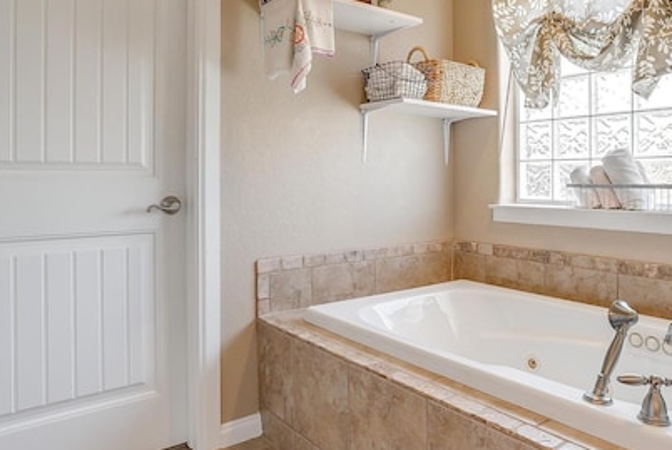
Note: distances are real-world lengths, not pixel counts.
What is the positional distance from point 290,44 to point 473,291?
138 centimetres

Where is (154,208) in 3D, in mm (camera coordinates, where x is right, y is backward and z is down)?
(-664, -2008, -70)

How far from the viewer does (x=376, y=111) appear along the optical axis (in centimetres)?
243

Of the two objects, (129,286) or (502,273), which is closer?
(129,286)

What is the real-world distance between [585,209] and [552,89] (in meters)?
0.56

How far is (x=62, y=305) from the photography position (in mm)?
1884

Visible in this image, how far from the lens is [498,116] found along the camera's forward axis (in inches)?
99.8

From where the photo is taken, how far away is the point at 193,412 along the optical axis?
6.90 feet

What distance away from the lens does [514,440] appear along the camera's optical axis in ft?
3.80

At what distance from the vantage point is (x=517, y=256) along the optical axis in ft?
8.09

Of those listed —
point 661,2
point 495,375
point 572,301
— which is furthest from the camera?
point 572,301

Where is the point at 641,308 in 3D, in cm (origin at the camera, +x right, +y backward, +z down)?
(122, -199, 33)

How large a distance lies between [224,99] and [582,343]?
1694 millimetres

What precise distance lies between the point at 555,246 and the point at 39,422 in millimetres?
2100

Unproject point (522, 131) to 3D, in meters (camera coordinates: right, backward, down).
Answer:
(0.96, -2.53, -0.48)

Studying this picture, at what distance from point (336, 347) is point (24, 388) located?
1.02 metres

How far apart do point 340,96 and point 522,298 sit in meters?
1.22

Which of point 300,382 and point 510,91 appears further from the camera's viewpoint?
point 510,91

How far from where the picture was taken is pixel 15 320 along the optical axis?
1.82m

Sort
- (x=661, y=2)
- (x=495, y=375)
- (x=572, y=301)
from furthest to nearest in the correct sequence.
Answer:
(x=572, y=301) → (x=661, y=2) → (x=495, y=375)

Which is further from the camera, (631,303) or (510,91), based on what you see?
(510,91)

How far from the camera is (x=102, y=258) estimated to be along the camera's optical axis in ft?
6.36

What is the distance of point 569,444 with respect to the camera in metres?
1.10
